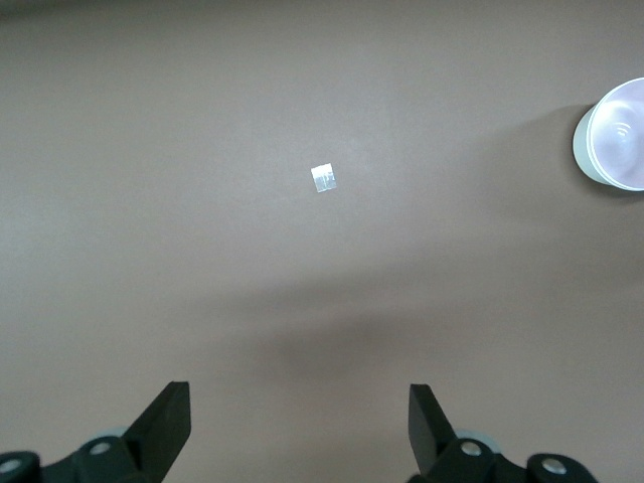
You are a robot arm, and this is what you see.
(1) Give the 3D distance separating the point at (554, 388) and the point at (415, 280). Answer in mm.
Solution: 229 mm
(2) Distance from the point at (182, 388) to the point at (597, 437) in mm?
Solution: 567 mm
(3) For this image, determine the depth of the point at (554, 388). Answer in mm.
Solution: 492 mm
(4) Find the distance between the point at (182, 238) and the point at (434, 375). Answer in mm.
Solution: 358 mm
